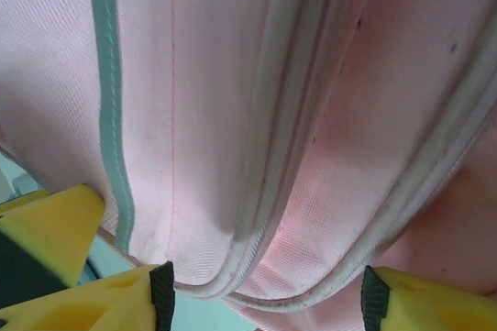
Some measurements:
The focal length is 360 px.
which side of the image does the grey strip at pixel <111, 64> need to move toward to line up with the gripper?
right
Going by the photo, to move the grey strip at pixel <111, 64> to where the bag at pixel <339, 133> is, would you go right or left?
right
Determine whether the bag at pixel <339, 133> is down or up from the grey strip at pixel <111, 64> in the image.
down
